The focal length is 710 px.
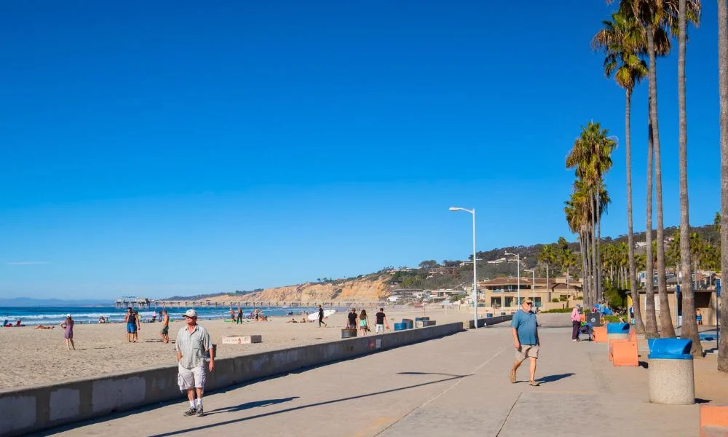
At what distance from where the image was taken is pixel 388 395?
12961 millimetres

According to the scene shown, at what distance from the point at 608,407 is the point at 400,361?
967cm

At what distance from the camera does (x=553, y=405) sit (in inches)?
454

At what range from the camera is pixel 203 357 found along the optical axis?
10391mm

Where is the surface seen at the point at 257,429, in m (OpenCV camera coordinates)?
(-1.44, 2.85, 9.54)

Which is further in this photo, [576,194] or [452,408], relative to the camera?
[576,194]

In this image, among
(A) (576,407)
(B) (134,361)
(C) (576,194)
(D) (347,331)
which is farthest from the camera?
(C) (576,194)

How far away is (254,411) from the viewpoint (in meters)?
11.1

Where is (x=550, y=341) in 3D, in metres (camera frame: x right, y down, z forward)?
(7.90, 5.24, 29.95)

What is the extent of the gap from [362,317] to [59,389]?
29905 mm

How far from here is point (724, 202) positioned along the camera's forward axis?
657 inches

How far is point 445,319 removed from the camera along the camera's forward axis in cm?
7481

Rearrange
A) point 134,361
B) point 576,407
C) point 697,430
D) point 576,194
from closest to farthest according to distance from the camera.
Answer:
point 697,430 < point 576,407 < point 134,361 < point 576,194

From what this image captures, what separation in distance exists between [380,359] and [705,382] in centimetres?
940

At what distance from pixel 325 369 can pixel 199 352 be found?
26.1ft

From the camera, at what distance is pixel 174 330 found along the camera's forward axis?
57500mm

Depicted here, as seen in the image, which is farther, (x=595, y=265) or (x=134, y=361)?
(x=595, y=265)

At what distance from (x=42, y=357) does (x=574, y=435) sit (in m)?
24.9

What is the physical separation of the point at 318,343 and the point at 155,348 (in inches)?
601

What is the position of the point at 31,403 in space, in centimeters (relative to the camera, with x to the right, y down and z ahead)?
(-433, 241, 919)

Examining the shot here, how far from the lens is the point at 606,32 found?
3088cm

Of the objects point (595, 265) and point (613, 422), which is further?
point (595, 265)

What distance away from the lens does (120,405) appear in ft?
36.0
